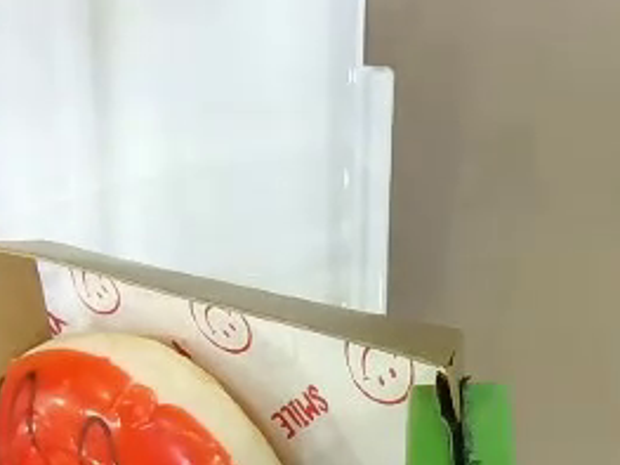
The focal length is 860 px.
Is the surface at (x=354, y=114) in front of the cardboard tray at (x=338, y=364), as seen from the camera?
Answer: No.
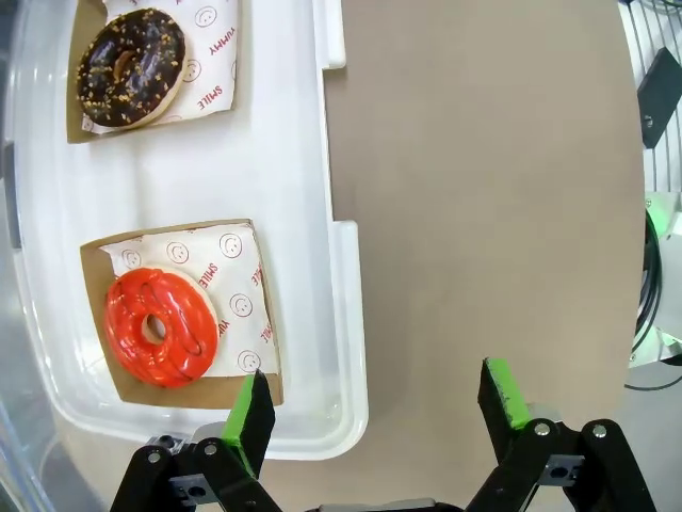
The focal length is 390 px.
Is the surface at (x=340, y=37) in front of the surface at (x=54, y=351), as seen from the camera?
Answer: Yes.
